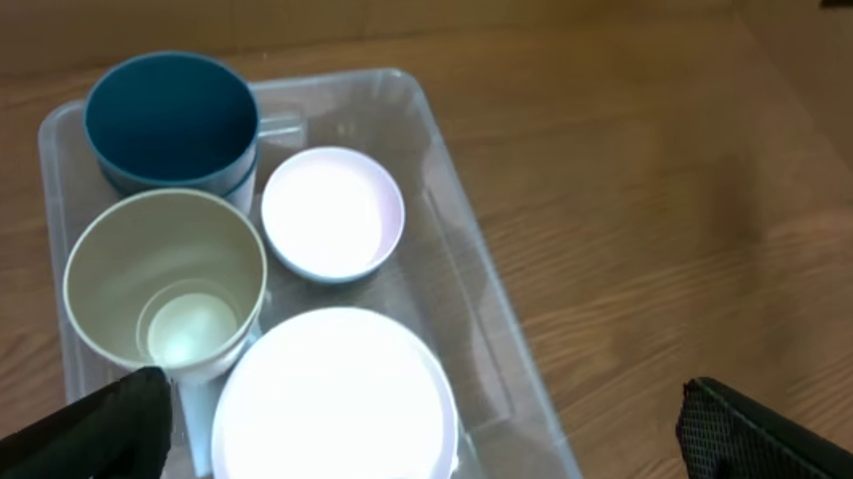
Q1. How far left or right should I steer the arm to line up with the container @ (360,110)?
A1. 60 mm left

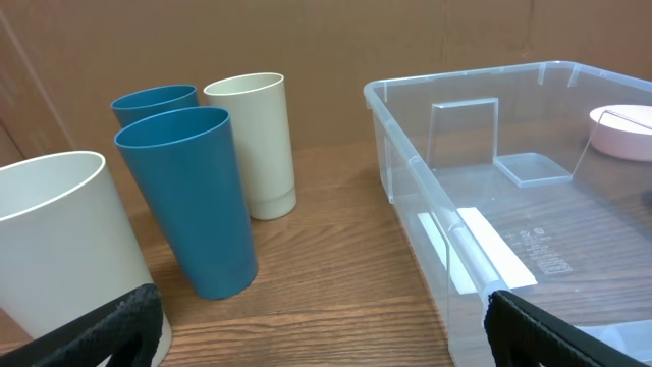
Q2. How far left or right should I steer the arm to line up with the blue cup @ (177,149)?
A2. 105 mm left

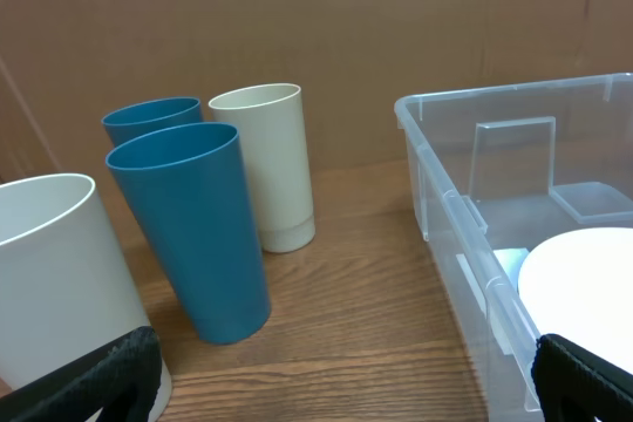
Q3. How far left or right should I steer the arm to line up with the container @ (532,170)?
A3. 222 mm right

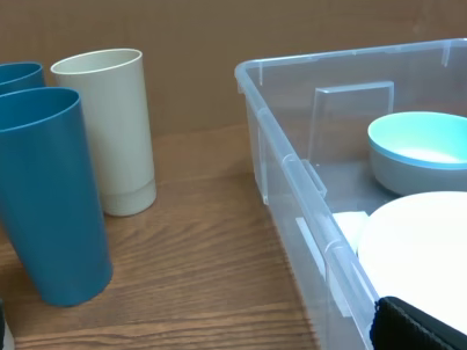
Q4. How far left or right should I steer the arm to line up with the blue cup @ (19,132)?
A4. 105 mm left

